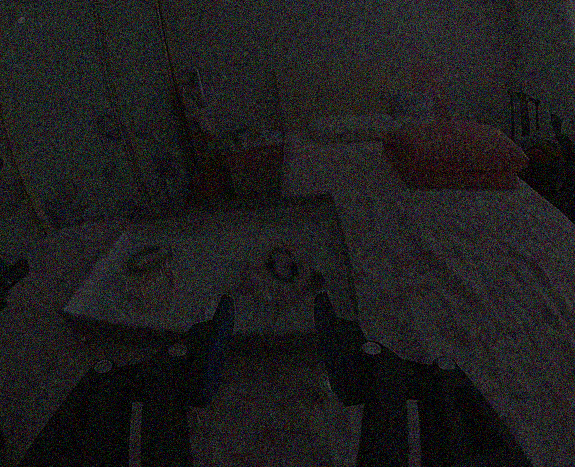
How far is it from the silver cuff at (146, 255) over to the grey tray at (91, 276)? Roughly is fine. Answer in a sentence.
The distance separating the silver cuff at (146, 255) and the grey tray at (91, 276) is roughly 4 in.

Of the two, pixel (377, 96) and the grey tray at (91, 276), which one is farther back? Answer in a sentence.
Between pixel (377, 96) and the grey tray at (91, 276), the one lying at greater depth is pixel (377, 96).

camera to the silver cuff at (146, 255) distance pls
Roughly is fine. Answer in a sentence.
The silver cuff at (146, 255) is at a depth of 12 in.

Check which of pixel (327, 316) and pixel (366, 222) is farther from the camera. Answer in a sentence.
Between pixel (327, 316) and pixel (366, 222), the greater distance from the camera belongs to pixel (366, 222).

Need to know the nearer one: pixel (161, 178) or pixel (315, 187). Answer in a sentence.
In the comparison between pixel (161, 178) and pixel (315, 187), the closer to the camera is pixel (315, 187).

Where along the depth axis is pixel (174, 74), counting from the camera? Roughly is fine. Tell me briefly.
The depth of pixel (174, 74) is 70 in.

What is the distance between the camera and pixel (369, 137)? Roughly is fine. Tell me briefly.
Along the camera's viewing axis, pixel (369, 137) is 63 in out.

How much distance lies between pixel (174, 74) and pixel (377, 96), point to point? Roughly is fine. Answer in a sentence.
The real-world distance between pixel (174, 74) and pixel (377, 96) is approximately 69 in.

